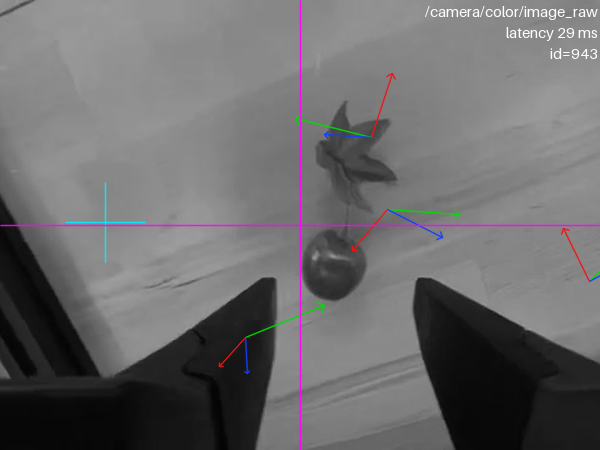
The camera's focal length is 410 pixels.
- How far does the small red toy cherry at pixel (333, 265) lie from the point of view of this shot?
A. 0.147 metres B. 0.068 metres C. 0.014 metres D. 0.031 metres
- A
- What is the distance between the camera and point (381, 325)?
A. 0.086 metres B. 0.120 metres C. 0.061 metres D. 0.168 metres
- D
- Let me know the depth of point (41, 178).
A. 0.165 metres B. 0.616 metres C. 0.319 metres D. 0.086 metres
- A
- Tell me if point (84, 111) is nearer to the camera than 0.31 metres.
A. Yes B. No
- A
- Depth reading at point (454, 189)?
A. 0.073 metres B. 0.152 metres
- B
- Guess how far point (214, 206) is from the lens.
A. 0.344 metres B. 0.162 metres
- B
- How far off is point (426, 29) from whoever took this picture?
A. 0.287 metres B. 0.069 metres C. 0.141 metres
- C
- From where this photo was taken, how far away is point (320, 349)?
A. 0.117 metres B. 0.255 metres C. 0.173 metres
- C
